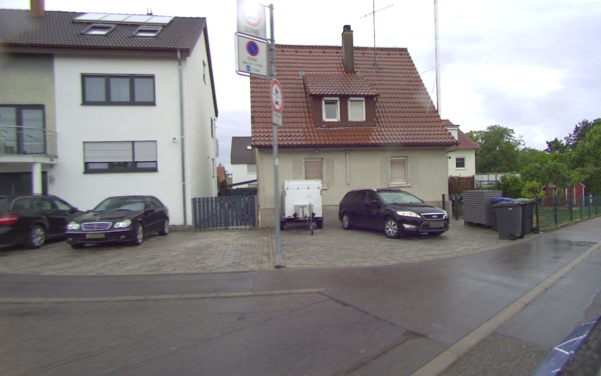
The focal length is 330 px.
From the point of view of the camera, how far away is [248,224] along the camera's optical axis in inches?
601

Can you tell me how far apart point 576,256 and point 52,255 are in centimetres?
1198

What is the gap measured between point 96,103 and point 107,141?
158 centimetres

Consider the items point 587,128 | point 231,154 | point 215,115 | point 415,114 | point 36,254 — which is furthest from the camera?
point 587,128

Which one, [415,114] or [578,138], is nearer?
[415,114]

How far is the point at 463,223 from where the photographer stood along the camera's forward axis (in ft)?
43.0

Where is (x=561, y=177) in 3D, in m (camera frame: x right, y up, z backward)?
(18.64, 0.69, -23.58)

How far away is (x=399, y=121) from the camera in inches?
639

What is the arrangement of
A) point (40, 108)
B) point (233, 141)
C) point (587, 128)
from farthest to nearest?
1. point (587, 128)
2. point (233, 141)
3. point (40, 108)

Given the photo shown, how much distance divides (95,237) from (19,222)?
2124mm

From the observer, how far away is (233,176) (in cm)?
4601

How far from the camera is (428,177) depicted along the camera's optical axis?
15677mm

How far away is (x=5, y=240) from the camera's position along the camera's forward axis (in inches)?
323

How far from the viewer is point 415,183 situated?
51.1 ft

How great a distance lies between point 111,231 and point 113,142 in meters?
6.76

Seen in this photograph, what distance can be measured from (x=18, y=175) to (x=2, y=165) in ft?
3.81

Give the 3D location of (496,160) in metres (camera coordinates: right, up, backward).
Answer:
(47.16, 6.47, -79.40)

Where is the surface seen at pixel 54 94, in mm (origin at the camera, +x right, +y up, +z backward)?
(-10074, 3679, -13472)

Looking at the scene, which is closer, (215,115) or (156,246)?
(156,246)

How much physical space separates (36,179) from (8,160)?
39.9 inches

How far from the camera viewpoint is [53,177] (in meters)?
13.4

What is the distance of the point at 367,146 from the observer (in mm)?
14789

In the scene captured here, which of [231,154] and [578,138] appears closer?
[231,154]
